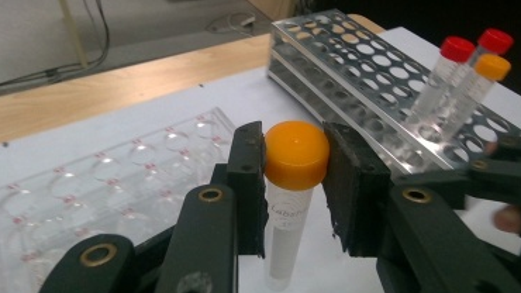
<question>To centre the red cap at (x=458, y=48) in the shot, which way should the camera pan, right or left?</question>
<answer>Right.</answer>
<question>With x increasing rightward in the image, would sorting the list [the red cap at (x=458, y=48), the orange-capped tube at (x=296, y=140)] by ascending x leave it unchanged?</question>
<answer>No.</answer>
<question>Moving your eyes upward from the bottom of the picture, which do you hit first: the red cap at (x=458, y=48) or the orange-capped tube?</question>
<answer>The orange-capped tube.</answer>
